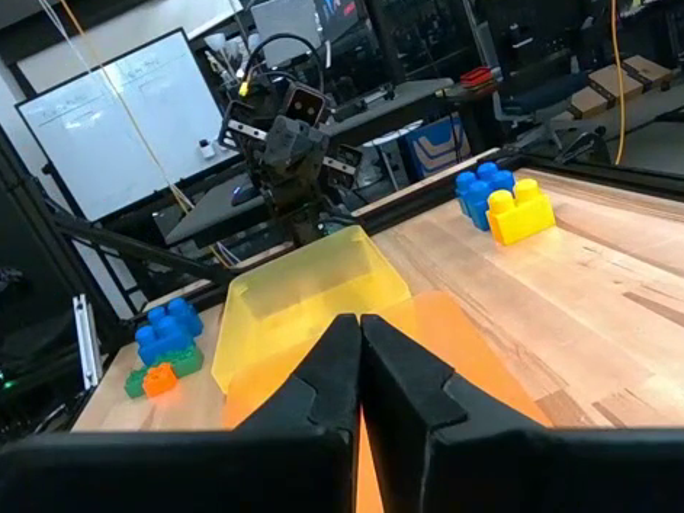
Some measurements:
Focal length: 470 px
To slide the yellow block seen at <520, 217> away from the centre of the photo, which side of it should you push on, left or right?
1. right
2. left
2. left
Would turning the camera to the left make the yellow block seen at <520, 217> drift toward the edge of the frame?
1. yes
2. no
1. yes
